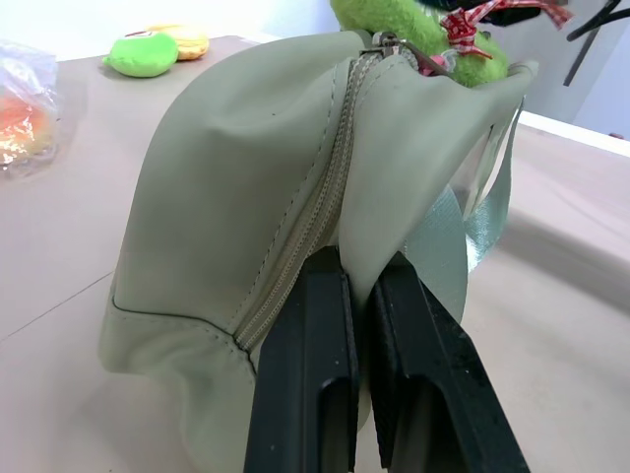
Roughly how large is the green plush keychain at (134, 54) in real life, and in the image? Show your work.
Real size ≈ 8.6 cm
Endpoints: (109, 54), (177, 54)
Size in pixels = 177 - 109 = 68 px
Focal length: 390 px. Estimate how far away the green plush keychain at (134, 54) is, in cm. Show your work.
Distance from the camera = focal length · real size / size in pixels = 390 · 8.6 / 68 = 49.3 cm
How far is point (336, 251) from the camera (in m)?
0.09
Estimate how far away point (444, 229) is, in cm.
10.3
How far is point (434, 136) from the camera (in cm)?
7.9
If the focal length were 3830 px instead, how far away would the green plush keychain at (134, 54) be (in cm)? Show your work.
Distance from the camera = focal length · real size / size in pixels = 3830 · 8.6 / 68 = 484.4 cm
